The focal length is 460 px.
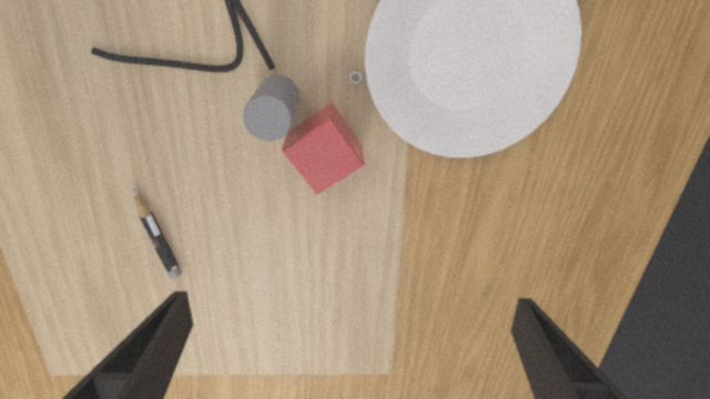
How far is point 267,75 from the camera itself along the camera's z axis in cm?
37.9

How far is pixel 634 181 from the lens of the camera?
0.431m

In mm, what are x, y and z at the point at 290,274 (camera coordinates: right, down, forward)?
(-66, 76, 469)

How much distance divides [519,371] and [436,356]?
0.103 m

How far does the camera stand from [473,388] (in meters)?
0.549

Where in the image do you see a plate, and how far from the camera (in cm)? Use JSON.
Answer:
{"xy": [470, 69], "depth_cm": 37.7}

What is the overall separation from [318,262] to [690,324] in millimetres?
472

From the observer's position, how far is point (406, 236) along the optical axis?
452 millimetres

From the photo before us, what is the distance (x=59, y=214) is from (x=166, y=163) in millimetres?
120

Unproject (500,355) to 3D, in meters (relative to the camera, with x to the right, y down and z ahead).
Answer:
(0.166, 0.177, 0.526)

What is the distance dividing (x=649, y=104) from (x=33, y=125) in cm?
52.7

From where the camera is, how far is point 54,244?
447 millimetres

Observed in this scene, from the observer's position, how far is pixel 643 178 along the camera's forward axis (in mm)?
430

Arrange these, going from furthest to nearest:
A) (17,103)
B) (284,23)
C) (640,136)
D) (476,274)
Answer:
(476,274)
(640,136)
(17,103)
(284,23)

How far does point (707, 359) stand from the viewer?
54.3 centimetres

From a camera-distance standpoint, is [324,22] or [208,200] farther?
[208,200]

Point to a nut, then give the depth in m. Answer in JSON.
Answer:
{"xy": [355, 81], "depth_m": 0.378}

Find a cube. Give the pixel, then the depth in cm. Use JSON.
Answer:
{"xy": [324, 149], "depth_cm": 35.9}

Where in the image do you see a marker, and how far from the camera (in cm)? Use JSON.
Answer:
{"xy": [156, 237], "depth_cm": 43.2}

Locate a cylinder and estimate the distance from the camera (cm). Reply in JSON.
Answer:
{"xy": [272, 108], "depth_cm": 32.3}

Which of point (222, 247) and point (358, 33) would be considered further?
point (222, 247)

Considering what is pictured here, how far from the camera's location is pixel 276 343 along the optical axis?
0.509 metres
